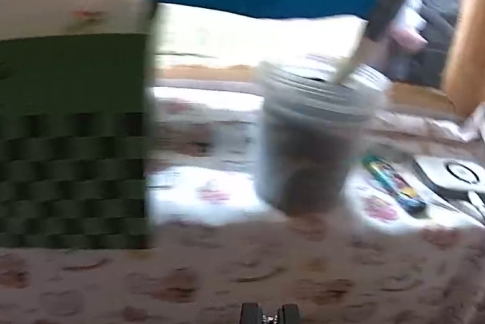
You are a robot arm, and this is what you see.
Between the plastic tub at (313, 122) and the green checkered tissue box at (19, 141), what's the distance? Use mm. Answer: 176 mm
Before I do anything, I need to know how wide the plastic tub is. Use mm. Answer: 74 mm
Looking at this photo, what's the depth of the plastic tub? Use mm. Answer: 244 mm
